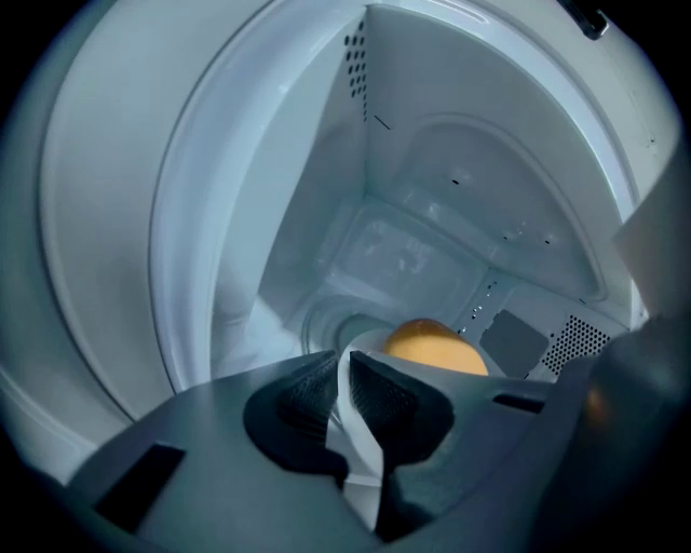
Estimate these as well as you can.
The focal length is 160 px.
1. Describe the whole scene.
A wide-angle camera looks into the open, pale interior of what appears to be a microwave. A dark gripper reaches in from the bottom of the view, with a whitish strip between its two ridged fingertips. Just beyond the gripper is a rounded orange-brown item, and the walls have patches of small holes.
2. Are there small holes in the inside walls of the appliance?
Yes, there are clusters of small holes.
3. I'm trying to figure out if the round orange food at [432, 347] or the spot at pixel [349, 329] is closer to the camera. Which?
The round orange food at [432, 347] is nearer.
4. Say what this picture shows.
A dark gripper reaches into an open white microwave-like appliance, with a rounded orange-brown item just beyond its fingertips.
5. Range to the open white microwave at [421, 216]?
It's 23.5 cm away.
